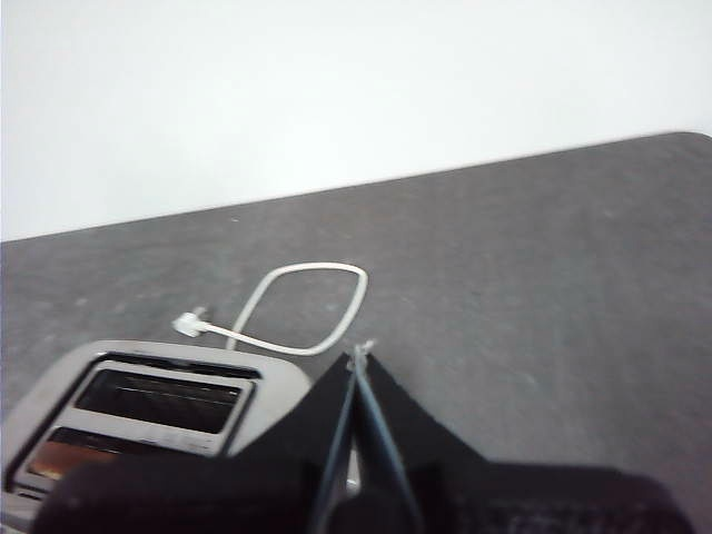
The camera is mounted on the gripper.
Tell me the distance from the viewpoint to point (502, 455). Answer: 18.5 inches
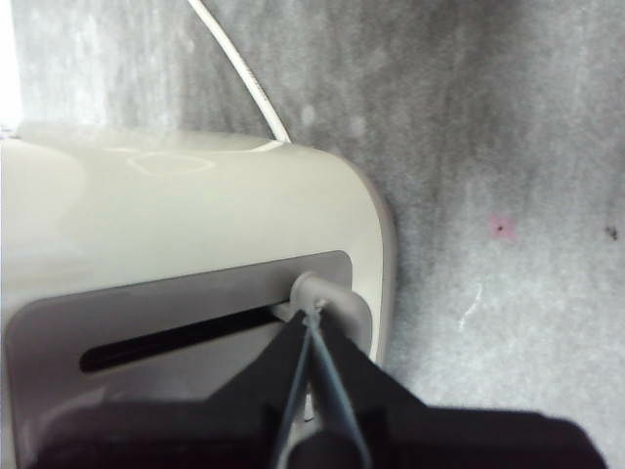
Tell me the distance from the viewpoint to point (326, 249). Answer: 6.1 inches
